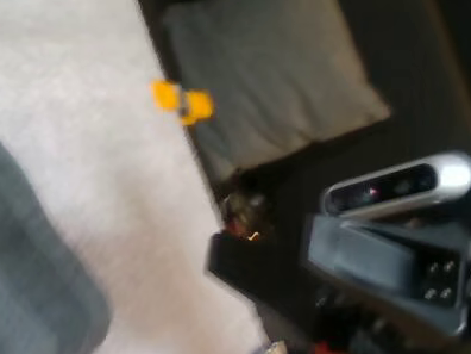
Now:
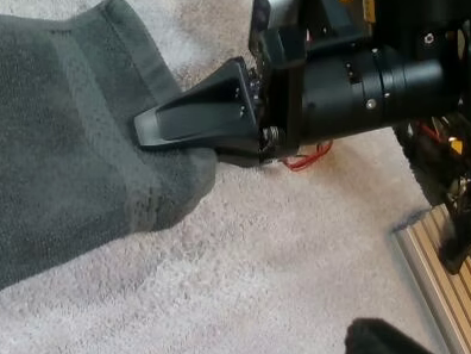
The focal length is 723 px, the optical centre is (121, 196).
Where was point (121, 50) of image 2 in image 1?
[0, 202]
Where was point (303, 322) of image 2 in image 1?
out of view
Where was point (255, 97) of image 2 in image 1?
moved
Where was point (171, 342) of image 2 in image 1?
out of view
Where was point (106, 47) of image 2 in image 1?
out of view
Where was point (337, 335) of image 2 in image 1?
out of view
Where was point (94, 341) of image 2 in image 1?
out of view
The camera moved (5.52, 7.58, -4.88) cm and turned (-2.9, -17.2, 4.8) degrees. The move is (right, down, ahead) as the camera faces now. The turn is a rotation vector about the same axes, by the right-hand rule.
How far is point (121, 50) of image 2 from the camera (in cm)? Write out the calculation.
Same point in image 1: (0, 202)
Lens distortion: small
With the camera's turn undone = (0, 202) rotated by (2.9, 17.2, -4.8) degrees = (218, 166)
Shift in y = 166 - 50 = 116 px
Pixels from centre = 166 - 196 = -30 px
Depth = (focal length * move down - pixels from centre * move ahead) / shift = (723 * 7.58 - (-30) * (-4.88)) / 116 = (5480.34 - 146.4) / 116 = 5333.94 / 116 = 46.0 cm
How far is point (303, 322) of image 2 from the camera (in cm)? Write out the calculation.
Same point in image 1: out of view, so can't triangulate
Depth by eye ≈ 47.4 cm
